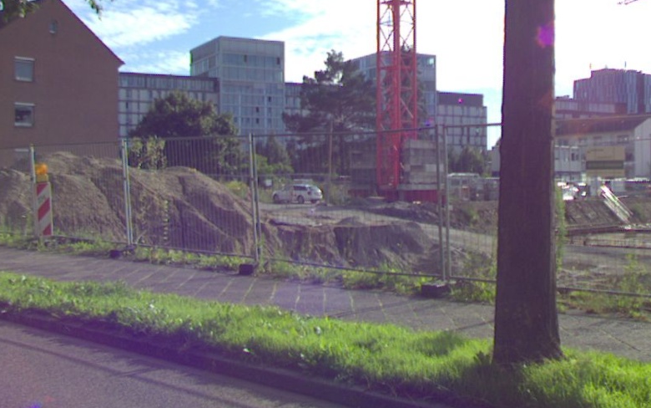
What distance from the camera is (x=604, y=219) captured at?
7595 cm

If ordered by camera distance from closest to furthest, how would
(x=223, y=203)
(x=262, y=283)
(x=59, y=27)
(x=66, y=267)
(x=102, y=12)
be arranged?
(x=262, y=283), (x=66, y=267), (x=102, y=12), (x=223, y=203), (x=59, y=27)

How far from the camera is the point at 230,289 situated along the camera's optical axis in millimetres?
10770

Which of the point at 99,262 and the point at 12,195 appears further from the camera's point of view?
the point at 12,195

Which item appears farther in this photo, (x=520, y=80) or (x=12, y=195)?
(x=12, y=195)

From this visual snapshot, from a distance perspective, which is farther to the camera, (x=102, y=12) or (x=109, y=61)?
(x=109, y=61)

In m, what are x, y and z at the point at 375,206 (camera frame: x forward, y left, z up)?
(53.23, -3.29, -0.14)

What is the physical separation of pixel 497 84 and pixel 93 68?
52662 millimetres

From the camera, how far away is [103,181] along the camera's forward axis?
32.4 m

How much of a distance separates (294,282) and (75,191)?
71.1ft

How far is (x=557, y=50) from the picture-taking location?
17.6 feet

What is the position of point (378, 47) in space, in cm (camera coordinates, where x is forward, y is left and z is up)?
(5795, -379, 1070)

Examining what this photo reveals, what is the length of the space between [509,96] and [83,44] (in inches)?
2069

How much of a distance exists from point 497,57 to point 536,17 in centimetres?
35

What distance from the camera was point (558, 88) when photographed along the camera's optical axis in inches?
212

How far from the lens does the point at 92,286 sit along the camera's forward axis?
10456 millimetres

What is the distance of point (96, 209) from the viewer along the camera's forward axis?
30.7 m

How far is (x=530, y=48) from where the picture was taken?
5.26 metres

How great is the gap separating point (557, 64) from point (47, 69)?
5129 centimetres

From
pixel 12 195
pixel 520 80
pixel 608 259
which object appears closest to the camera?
pixel 520 80

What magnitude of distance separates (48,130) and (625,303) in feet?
123

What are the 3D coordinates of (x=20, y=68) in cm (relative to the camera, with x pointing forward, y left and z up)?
(5532, 2006, 866)

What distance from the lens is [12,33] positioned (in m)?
50.8
